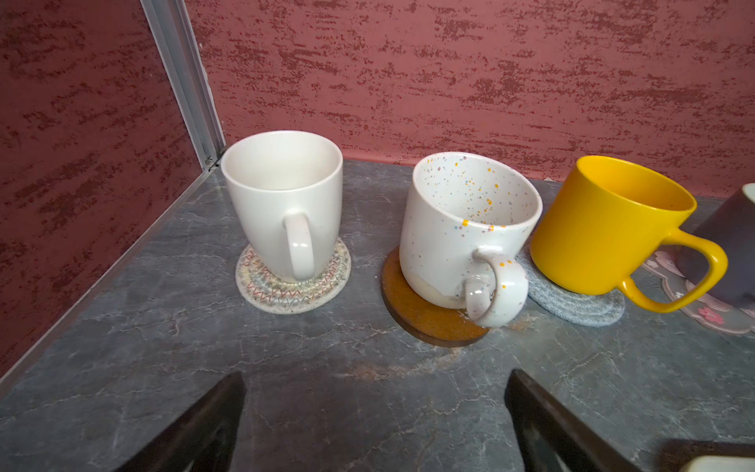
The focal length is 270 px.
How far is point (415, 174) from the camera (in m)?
0.191
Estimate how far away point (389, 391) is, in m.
0.188
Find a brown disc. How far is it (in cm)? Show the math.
Location: (420, 314)
Endpoints: (382, 271), (465, 345)
Size in the image = √((465 - 382)² + (345 - 271)²) = 111 px
True size ≈ 9.0 cm
Distance from the camera = focal length × true size / size in the image = 270 × 9.0 / 111 = 21.9 cm
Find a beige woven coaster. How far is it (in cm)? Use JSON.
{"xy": [261, 292], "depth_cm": 23.0}
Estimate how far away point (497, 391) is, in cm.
19.4
